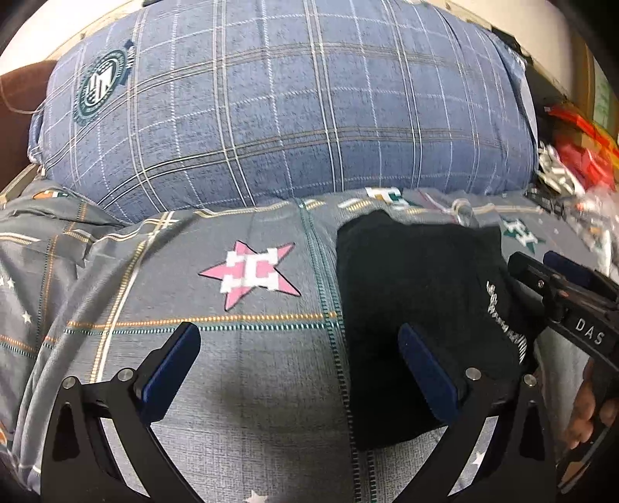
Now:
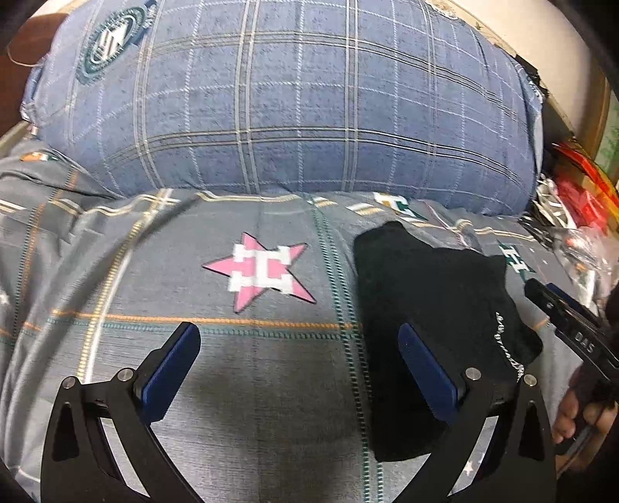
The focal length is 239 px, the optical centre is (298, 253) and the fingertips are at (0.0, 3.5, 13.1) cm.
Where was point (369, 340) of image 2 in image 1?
[353, 326]
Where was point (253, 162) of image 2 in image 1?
[243, 177]
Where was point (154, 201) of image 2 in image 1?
[158, 223]
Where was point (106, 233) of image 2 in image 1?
[116, 256]
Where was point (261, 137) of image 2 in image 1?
[247, 152]
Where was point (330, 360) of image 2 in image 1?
[314, 349]
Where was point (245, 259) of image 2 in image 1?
[236, 263]
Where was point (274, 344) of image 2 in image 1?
[259, 337]
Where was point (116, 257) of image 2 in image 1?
[124, 274]
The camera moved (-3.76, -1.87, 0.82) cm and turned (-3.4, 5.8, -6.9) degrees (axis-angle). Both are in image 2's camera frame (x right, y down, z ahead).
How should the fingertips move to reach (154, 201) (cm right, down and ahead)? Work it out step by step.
Match in image 1: (158, 223)
Lens distortion: noticeable, but triangulation still works here
With the camera's turn undone = (158, 223) rotated by (3.4, -5.8, 6.9) degrees = (127, 186)
Disparity in x = 127 - 154 = -27 px
Pixels from centre = 127 - 298 = -171 px
Depth = (focal length × move right - pixels from centre × move ahead) / disparity = (239 × (-3.76) - (-171) × 0.82) / (-27) = (-898.64 - (-140.22)) / (-27) = -758.42 / (-27) = 28.1 cm
Right of the camera ≈ -19.9 cm
Down from the camera ≈ -7.2 cm
Offset = (right, down, depth) - fingertips = (-19.9, -7.2, 28.1) - (0.0, 3.5, 13.1) = (-19.9, -10.7, 15.0) cm
Between the fingers? no
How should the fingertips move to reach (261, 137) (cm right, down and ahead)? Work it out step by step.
Match in image 1: (247, 152)
Lens distortion: small
With the camera's turn undone = (247, 152) rotated by (3.4, -5.8, 6.9) degrees = (233, 125)
Disparity in x = 233 - 261 = -28 px
Pixels from centre = 233 - 298 = -65 px
Depth = (focal length × move right - pixels from centre × move ahead) / disparity = (239 × (-3.76) - (-65) × 0.82) / (-28) = (-898.64 - (-53.3)) / (-28) = -845.34 / (-28) = 30.2 cm
Right of the camera ≈ -5.1 cm
Down from the camera ≈ -16.1 cm
Offset = (right, down, depth) - fingertips = (-5.1, -16.1, 30.2) - (0.0, 3.5, 13.1) = (-5.1, -19.6, 17.1) cm
Between the fingers? no
